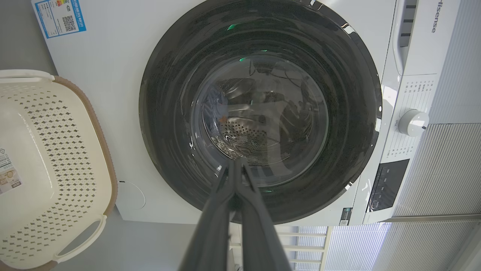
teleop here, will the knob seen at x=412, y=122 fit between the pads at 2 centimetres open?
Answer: nope
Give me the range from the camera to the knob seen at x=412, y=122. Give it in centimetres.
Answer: Depth: 34.3 centimetres.
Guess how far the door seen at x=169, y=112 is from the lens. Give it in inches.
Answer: Depth: 13.8 inches.
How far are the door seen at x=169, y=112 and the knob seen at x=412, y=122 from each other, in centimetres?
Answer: They're about 46.9 centimetres apart.
